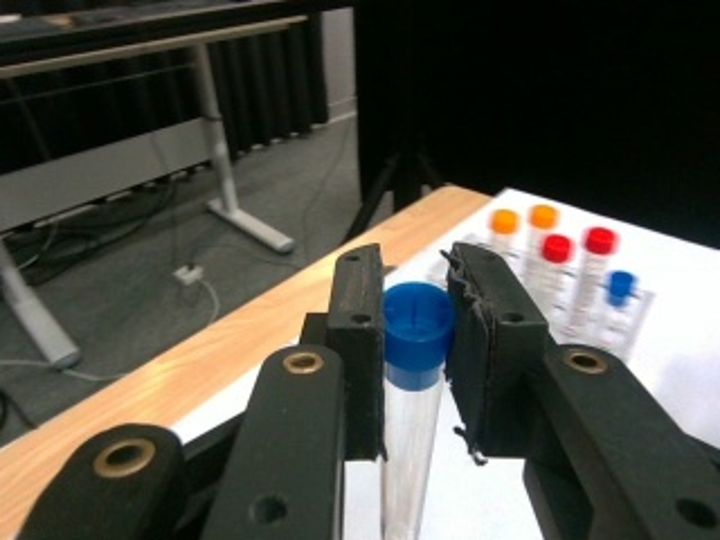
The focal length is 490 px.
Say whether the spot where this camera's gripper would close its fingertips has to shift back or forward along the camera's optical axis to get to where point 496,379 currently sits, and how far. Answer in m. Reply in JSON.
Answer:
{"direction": "back", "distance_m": 0.038}

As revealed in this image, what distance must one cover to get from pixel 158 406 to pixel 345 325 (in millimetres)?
385

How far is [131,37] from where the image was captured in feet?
3.521

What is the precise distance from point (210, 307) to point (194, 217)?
608mm

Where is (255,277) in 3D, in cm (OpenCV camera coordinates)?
(-34.1, 2.6, 160.6)

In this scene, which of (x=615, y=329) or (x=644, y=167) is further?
(x=644, y=167)

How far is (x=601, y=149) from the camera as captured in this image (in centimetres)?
105.7

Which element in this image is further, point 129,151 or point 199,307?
point 129,151

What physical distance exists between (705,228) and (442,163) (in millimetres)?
776

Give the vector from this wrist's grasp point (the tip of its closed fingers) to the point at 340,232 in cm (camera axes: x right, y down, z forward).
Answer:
(-8.2, -14.6, 171.2)

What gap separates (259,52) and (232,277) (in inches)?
48.23

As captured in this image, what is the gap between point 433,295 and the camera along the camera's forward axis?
93 mm

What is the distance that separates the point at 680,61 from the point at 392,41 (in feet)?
2.468

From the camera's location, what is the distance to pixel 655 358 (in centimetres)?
40.1

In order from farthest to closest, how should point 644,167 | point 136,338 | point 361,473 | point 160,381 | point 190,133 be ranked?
point 190,133
point 136,338
point 644,167
point 160,381
point 361,473

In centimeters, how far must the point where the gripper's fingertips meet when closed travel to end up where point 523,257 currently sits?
31.8

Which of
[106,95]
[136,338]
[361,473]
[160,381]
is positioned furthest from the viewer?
[106,95]

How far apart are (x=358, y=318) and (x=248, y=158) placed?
2.474 m

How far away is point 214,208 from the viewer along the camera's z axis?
194.0 centimetres

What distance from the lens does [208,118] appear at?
1682mm

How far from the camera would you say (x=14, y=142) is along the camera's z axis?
1667 millimetres

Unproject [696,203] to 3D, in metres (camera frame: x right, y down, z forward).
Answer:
(0.661, -0.131, 0.942)

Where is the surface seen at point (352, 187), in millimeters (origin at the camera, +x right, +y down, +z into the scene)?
(-34, -358, 2136)

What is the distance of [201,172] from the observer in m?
2.309

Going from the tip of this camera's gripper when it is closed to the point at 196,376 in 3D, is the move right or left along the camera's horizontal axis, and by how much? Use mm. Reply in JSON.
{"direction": "left", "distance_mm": 156}

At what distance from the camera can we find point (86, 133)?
1848mm
